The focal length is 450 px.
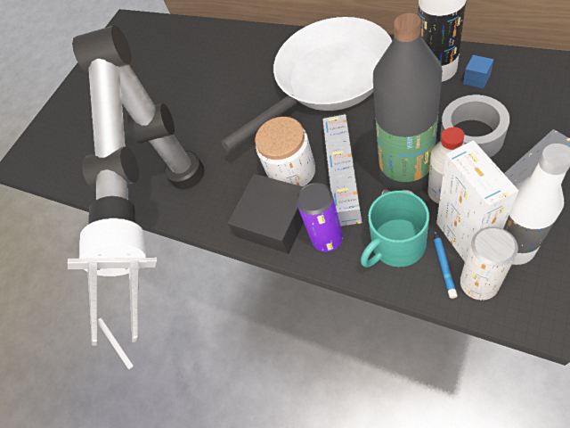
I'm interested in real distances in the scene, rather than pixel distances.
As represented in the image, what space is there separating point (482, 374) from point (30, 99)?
2.50 metres

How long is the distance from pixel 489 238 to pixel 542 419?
3.173 ft

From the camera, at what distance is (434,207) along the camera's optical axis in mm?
743

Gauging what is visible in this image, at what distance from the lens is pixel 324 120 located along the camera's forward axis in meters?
0.82

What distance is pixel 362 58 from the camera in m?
0.94

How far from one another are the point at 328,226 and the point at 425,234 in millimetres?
140

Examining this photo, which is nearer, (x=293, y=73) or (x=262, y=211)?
(x=262, y=211)

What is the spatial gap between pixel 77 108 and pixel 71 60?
1.74 m

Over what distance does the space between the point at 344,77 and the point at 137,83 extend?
42.5 cm

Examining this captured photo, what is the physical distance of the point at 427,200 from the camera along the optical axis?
75.2cm

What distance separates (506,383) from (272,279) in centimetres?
79.1

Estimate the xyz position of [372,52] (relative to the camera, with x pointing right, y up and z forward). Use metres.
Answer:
(0.182, 0.336, 0.941)

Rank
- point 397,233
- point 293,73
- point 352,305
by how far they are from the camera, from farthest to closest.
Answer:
point 352,305 → point 293,73 → point 397,233

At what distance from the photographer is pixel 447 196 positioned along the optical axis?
0.63 meters

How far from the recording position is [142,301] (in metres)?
1.69

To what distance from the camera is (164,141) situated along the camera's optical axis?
77.8cm

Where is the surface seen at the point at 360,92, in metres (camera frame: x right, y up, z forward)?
(0.149, 0.240, 0.895)

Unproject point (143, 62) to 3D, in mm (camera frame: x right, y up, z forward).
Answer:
(-343, 366, 1100)

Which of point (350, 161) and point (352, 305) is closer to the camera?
point (350, 161)

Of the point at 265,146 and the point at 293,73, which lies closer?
the point at 265,146

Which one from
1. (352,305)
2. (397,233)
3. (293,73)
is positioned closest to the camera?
(397,233)

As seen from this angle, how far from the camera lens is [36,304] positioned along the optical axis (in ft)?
5.86

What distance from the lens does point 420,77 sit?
55.5cm
